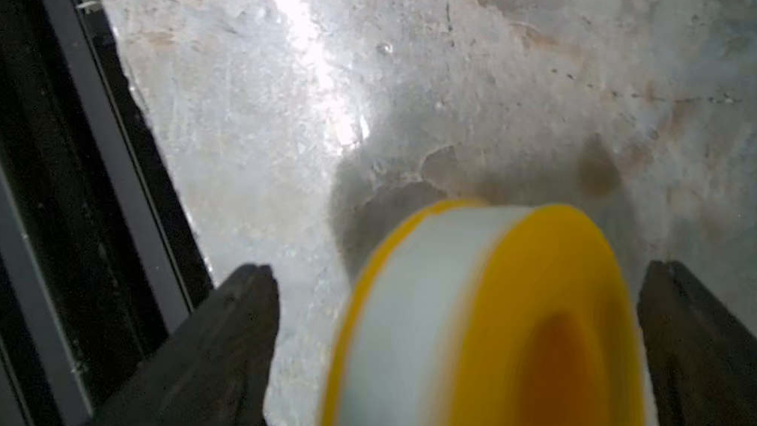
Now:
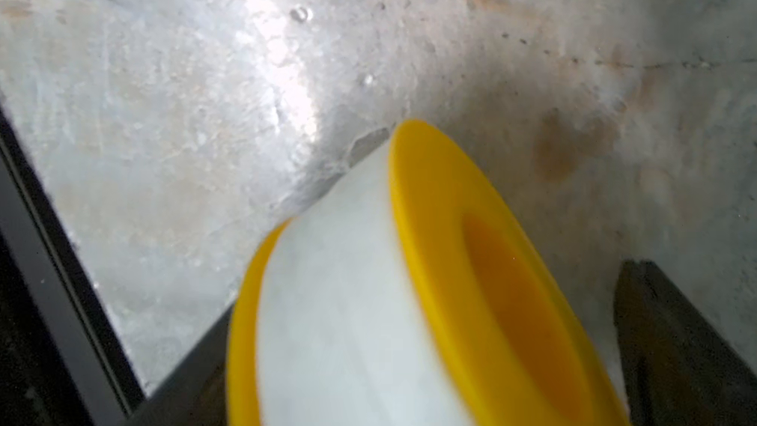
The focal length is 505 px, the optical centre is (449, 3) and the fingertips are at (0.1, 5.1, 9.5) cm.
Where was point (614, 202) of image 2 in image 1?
[648, 218]
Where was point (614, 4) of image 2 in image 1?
[648, 46]
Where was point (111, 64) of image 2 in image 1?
[232, 85]
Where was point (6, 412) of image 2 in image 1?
[124, 371]
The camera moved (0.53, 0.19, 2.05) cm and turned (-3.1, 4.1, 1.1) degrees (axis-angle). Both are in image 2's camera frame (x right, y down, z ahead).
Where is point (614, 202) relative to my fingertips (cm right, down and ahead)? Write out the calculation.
In image 1: (648, 218)
Lens distortion: small, but non-square pixels can throw off triangulation
Depth by eye ≈ 10.0 cm
Right of the camera ≈ 3.2 cm
Down from the camera ≈ 3.7 cm
From the fingertips = (right, down, depth) - fingertips = (3.2, 3.7, 10.0) - (0.1, 5.1, 9.5) = (3.1, -1.4, 0.5) cm
If I closed now, would that point be between the fingertips? maybe
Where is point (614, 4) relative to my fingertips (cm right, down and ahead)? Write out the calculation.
In image 1: (648, 46)
Lens distortion: small, but non-square pixels can throw off triangulation
Depth by eye ≈ 9.7 cm
Right of the camera = (x - centre x) × depth / focal length = (614 - 449) × 9.7 / 505 = 3.2 cm
Down from the camera = (y - centre y) × depth / focal length = (4 - 3) × 9.7 / 505 = 0.0 cm
From the fingertips = (right, down, depth) - fingertips = (3.2, 0.0, 9.7) - (0.1, 5.1, 9.5) = (3.1, -5.1, 0.2) cm
If I closed now, would that point be between the fingertips? no
